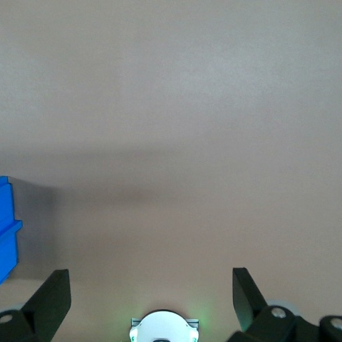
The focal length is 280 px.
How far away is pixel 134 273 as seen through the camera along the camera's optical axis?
0.723 metres

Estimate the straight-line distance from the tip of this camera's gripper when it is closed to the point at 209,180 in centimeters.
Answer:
50.6

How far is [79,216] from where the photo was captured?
2.269 feet

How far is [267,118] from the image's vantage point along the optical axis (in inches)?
24.38

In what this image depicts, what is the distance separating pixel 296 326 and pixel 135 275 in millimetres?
677

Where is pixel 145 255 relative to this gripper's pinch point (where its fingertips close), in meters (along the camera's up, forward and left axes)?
(-0.157, 0.546, 0.055)

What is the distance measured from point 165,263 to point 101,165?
30.2 centimetres

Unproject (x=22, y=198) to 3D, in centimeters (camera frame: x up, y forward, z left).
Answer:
(-6.9, 68.7, 37.5)

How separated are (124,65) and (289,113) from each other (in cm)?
38.2

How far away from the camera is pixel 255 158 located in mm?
641

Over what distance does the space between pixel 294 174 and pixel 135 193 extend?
38.1 centimetres

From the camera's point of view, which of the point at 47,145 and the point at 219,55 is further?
the point at 47,145

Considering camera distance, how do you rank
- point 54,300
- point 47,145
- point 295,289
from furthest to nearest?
point 295,289
point 47,145
point 54,300

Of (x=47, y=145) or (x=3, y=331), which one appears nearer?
(x=3, y=331)

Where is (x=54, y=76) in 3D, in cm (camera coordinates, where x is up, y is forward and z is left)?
(21.4, 61.6, 26.2)

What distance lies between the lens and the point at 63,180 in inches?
26.44

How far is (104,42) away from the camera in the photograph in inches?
23.46

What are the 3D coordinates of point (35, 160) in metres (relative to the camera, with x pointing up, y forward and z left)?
(0.025, 0.663, 0.328)

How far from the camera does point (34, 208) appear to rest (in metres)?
0.691

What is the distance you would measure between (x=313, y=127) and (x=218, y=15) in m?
0.321

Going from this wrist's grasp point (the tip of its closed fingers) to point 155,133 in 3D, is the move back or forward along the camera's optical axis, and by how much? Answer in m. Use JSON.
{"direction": "forward", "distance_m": 0.473}

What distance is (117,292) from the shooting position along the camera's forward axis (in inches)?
29.07

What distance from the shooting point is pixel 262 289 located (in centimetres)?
71.8

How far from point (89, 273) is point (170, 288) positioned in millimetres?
218

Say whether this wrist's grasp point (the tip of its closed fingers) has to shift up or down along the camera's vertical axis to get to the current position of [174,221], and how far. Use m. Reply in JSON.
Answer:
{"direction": "down", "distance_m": 0.066}

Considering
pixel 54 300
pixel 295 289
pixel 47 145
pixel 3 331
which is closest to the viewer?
pixel 3 331
